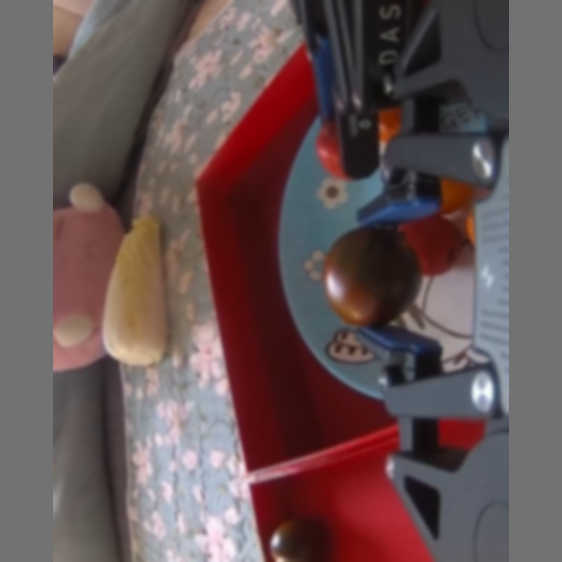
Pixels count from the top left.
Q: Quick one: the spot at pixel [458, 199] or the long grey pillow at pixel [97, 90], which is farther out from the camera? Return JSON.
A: {"value": "long grey pillow at pixel [97, 90]"}
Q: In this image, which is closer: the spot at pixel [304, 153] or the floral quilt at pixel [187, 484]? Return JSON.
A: {"value": "spot at pixel [304, 153]"}
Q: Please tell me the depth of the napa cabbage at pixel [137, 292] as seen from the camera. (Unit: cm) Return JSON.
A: {"value_cm": 45.5}
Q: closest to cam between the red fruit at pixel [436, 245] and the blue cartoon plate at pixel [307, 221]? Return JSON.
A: {"value": "red fruit"}
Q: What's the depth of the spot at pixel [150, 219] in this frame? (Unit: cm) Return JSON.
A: {"value_cm": 51.7}
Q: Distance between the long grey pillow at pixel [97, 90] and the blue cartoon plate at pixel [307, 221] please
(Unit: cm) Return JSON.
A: {"value_cm": 65.2}
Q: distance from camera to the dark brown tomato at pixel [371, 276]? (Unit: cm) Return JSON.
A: {"value_cm": 13.4}
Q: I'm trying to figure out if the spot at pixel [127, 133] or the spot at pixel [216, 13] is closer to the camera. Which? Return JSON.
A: {"value": "spot at pixel [216, 13]"}
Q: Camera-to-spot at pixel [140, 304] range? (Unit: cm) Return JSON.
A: {"value_cm": 45.1}
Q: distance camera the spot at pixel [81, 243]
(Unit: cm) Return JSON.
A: {"value_cm": 57.9}
